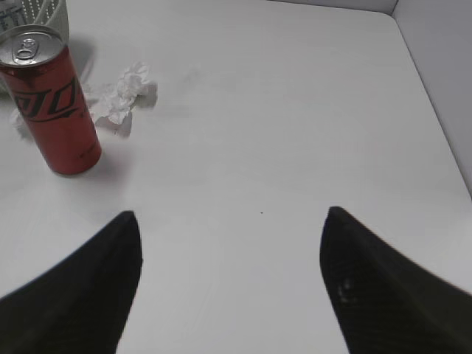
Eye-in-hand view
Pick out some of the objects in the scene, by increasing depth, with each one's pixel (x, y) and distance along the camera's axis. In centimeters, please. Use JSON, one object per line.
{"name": "red soda can", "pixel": [37, 71], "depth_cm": 27.2}
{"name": "crumpled white tissue", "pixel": [114, 103], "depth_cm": 42.5}

